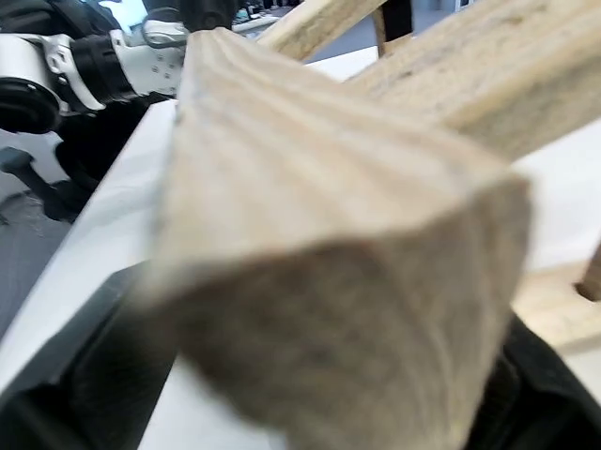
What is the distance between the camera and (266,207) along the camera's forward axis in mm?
53

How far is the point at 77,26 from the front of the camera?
30.27 inches

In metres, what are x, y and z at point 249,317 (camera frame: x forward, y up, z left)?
(0.051, -0.014, 0.009)

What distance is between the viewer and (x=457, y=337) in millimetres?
55

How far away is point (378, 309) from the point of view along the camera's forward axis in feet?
0.17

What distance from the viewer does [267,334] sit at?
2.08 inches

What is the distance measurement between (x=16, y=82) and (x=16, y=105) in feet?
0.07

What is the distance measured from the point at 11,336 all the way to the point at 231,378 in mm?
259

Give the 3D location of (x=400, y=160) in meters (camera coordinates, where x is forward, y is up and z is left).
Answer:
(0.060, 0.017, -0.021)

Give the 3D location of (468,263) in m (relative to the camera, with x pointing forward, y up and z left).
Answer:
(0.053, -0.004, -0.031)

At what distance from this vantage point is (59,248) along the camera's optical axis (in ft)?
0.94

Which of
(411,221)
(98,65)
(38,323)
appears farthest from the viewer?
(98,65)

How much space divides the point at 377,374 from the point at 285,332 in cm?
2.1

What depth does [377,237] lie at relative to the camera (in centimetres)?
4.7

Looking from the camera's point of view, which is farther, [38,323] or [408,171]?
[38,323]

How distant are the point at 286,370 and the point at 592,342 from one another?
0.15 meters

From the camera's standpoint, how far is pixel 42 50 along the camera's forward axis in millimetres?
289

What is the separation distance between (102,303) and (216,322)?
0.03 m

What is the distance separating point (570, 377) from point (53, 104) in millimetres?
416

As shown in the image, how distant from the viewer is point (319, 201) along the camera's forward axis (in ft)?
0.17

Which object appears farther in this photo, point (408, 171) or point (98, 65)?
point (98, 65)

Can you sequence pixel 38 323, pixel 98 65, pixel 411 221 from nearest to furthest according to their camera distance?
pixel 411 221
pixel 38 323
pixel 98 65

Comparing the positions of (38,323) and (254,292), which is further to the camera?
(38,323)
